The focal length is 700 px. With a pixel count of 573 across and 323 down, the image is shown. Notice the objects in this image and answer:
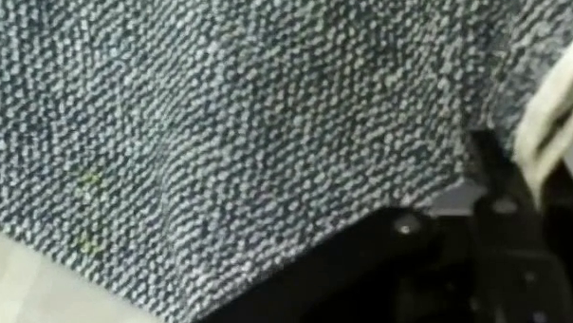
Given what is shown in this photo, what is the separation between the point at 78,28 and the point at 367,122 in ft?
0.246

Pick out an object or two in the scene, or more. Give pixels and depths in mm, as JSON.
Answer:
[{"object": "towel", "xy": [209, 2], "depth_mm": 169}]

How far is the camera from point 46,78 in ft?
0.609

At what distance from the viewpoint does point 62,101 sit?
18.8cm

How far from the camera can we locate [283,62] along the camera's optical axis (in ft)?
0.553

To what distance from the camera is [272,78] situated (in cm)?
17.1

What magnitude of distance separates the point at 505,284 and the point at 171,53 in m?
0.109

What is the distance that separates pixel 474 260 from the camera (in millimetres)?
108

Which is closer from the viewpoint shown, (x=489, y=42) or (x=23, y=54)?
(x=489, y=42)

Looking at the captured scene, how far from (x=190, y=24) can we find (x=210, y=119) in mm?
24

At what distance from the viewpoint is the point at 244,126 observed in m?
0.179

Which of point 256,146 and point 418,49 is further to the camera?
point 256,146

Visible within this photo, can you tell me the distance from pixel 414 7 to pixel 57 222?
0.486ft

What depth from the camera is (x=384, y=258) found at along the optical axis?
4.37 inches

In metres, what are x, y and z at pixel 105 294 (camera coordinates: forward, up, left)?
(0.263, -0.046, 0.062)

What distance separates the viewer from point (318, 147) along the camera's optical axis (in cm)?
17.8

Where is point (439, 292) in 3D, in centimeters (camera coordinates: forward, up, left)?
(12.2, -2.3, -2.7)

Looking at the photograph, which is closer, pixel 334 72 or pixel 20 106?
pixel 334 72
